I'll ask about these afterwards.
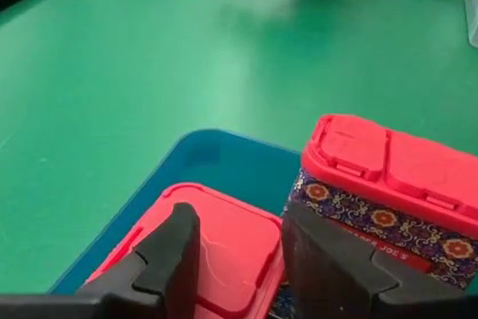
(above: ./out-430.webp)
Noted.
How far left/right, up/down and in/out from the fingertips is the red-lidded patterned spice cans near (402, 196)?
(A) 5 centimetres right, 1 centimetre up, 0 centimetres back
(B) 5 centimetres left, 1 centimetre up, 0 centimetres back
(A) 5 centimetres right, 1 centimetre up, 0 centimetres back
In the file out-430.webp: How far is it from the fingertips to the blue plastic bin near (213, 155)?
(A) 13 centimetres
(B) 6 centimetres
(A) 13 centimetres
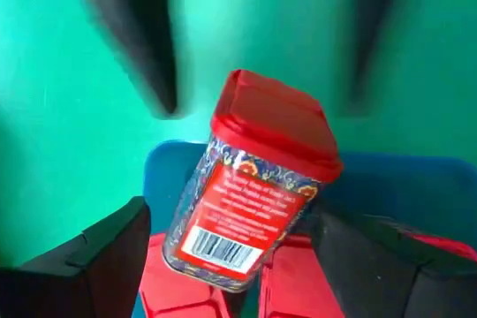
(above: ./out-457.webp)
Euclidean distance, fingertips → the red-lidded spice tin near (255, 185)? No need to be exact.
2 centimetres
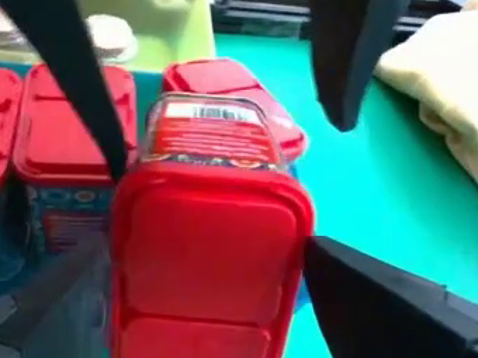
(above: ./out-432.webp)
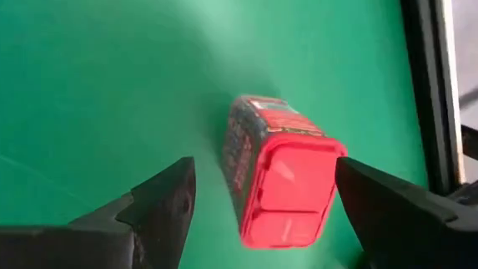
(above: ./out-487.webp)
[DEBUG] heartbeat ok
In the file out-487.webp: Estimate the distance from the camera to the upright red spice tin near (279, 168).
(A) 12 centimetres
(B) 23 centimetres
(A) 12 centimetres
